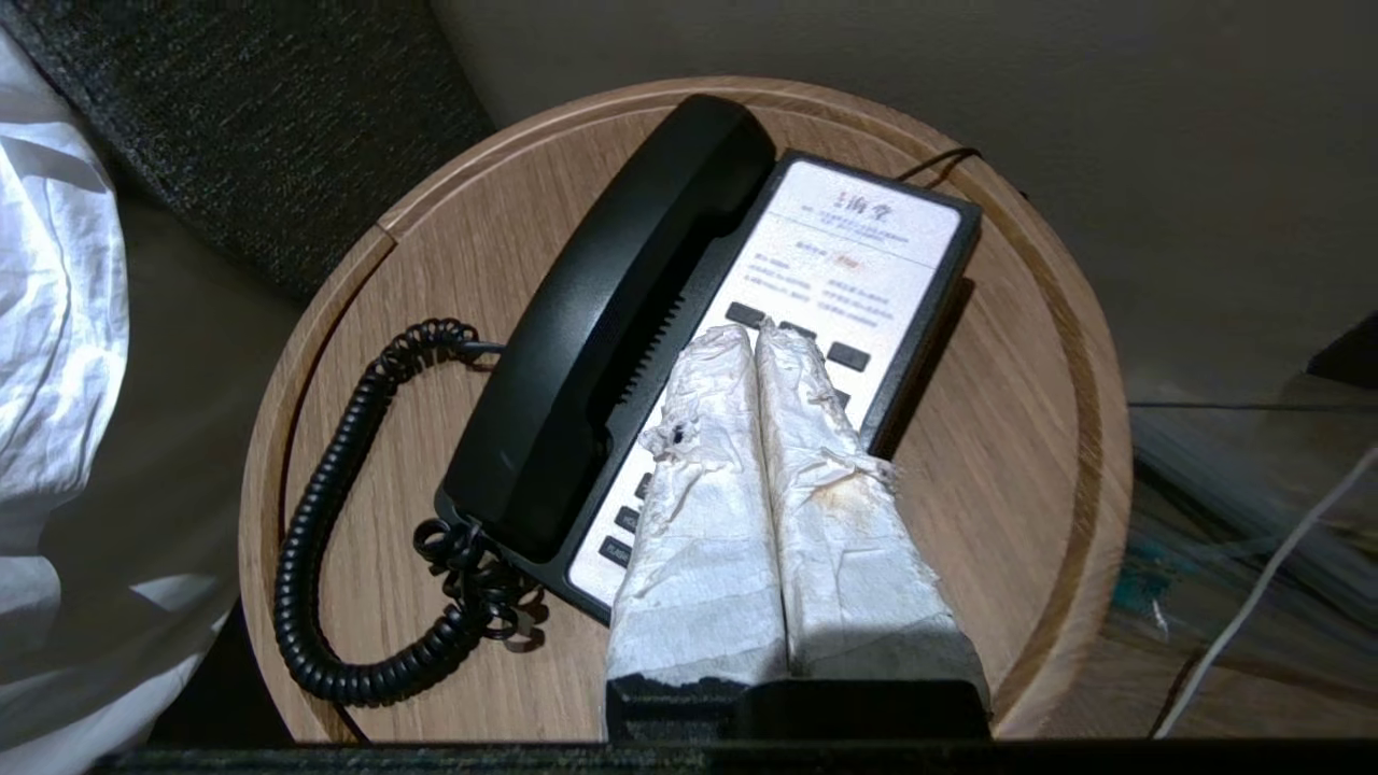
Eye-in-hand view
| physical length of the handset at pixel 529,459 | 19.6 cm |
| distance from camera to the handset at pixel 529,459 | 24.4 cm |
